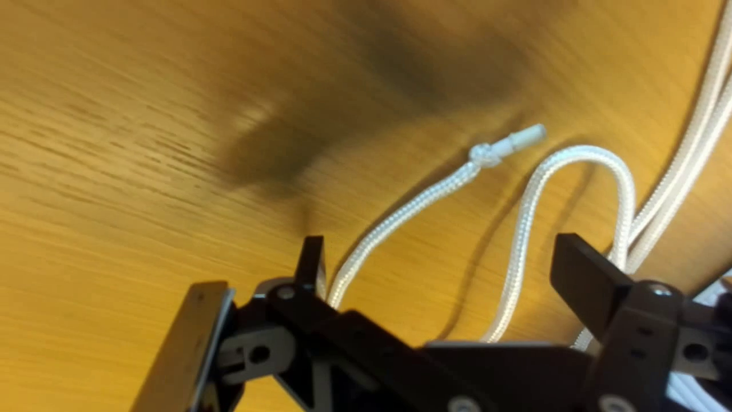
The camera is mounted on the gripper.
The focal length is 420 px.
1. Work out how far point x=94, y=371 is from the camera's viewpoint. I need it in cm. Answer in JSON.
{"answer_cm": 18.0}
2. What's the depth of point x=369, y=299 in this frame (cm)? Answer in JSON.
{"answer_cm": 19.6}
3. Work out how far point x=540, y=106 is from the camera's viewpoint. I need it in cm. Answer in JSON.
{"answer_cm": 16.0}
